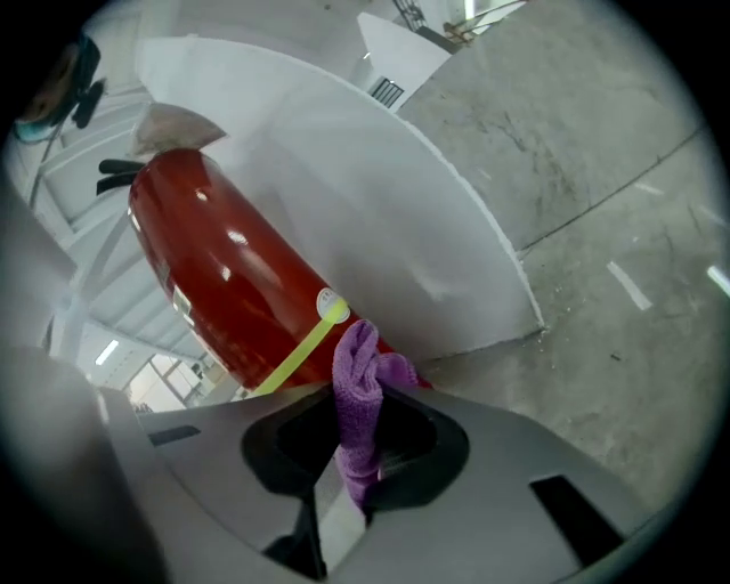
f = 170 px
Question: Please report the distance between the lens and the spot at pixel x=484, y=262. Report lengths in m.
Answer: 0.121 metres

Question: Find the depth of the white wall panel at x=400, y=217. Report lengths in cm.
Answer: 13.4 centimetres

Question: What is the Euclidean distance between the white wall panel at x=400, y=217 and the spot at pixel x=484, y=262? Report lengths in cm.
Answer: 7.8 centimetres

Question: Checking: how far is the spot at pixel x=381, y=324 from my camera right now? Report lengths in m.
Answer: 0.225 metres

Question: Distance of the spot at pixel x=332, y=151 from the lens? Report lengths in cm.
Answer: 12.2 centimetres

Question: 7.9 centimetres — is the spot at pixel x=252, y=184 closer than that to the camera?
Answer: no

